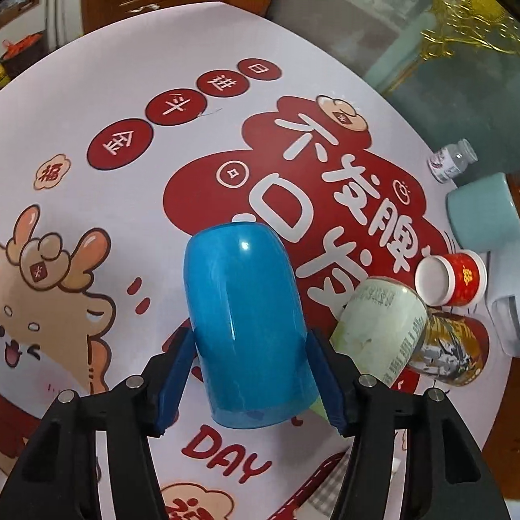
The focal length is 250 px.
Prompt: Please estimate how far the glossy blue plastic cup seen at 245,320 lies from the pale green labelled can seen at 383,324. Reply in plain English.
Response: The pale green labelled can seen at 383,324 lies at a distance from the glossy blue plastic cup seen at 245,320 of about 9.6 centimetres.

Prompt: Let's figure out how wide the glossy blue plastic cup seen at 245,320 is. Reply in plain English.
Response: The breadth of the glossy blue plastic cup seen at 245,320 is about 5.3 centimetres.

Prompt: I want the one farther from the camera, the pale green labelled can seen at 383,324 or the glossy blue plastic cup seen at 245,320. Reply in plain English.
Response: Of the pale green labelled can seen at 383,324 and the glossy blue plastic cup seen at 245,320, the one with the larger depth is the pale green labelled can.

